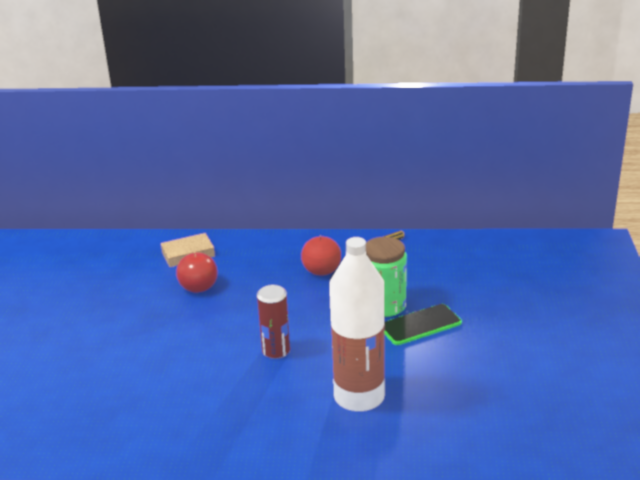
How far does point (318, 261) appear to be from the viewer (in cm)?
191.0

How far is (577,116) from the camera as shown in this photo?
2.11 meters

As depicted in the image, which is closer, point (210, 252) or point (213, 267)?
point (213, 267)

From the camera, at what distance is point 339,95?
83.50 inches

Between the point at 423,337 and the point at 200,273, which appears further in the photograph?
the point at 200,273

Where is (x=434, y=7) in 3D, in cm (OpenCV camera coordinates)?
(48.6, -98.7, 394.6)

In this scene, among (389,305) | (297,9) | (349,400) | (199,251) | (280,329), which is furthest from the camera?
(297,9)

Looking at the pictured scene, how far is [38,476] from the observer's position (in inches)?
58.51

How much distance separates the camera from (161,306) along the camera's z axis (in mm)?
1881

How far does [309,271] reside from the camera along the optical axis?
1.94 meters

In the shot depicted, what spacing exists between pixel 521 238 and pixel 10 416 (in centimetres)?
112.0

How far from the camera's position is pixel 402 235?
2060 millimetres

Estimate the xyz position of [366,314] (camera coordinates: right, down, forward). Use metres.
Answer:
(0.074, 0.119, 1.488)

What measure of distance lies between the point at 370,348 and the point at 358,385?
0.253ft

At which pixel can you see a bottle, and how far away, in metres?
(357, 330), 1.501 metres

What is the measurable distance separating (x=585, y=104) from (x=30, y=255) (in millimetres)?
1289

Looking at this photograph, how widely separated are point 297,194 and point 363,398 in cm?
79.4

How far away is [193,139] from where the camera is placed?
220.2 centimetres

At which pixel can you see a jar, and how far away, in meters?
(390, 270), 1.759 meters
